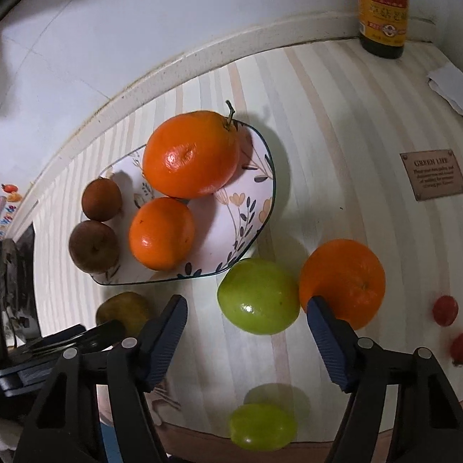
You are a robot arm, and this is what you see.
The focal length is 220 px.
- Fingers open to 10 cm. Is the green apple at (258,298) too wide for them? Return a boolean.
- false
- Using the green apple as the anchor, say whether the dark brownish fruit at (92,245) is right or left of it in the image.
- left
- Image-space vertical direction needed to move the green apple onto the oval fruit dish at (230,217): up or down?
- up
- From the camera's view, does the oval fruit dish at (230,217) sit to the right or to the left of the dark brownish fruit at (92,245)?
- right
